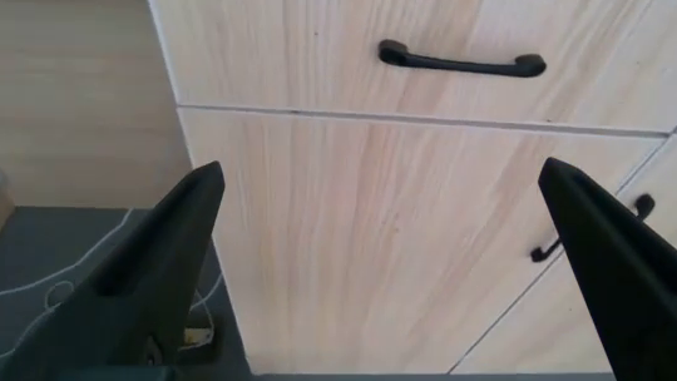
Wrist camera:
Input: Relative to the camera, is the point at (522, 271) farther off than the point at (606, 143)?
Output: Yes.
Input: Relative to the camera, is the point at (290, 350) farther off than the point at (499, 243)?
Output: Yes.
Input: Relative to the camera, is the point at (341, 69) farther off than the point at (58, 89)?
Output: No.
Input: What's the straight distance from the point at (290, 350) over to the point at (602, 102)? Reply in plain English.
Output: My estimate is 70.5 cm.
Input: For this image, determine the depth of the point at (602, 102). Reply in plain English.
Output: Its depth is about 34.5 cm.
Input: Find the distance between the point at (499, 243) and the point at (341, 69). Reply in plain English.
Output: It's about 33.1 cm.
